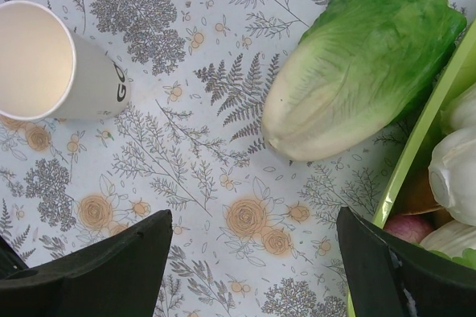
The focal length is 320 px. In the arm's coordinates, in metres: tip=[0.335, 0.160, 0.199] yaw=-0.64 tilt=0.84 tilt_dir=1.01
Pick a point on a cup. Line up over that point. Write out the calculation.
Cup: pixel (56, 76)
Spot straight below the gripper: (272, 188)
Gap right in the picture: about -0.204 m
Gap up in the picture: about 0.109 m
Picture right, in the arm's axes = (cos(yaw), sin(yaw)) = (cos(-0.64), sin(-0.64)) = (0.802, -0.597)
Picture up, in the arm's axes = (-sin(yaw), cos(yaw)) = (0.597, 0.802)
Move = gap right * picture right + gap up * picture up = -0.204 * (0.802, -0.597) + 0.109 * (0.597, 0.802) = (-0.099, 0.209) m
Goal = tip + move = (0.335, 0.160) + (-0.099, 0.209) = (0.236, 0.369) m
Distance to move = sqrt((-0.099)^2 + 0.209^2) = 0.231 m
Lined up before moving (within 0.02 m)? 0.231 >= 0.02, so no
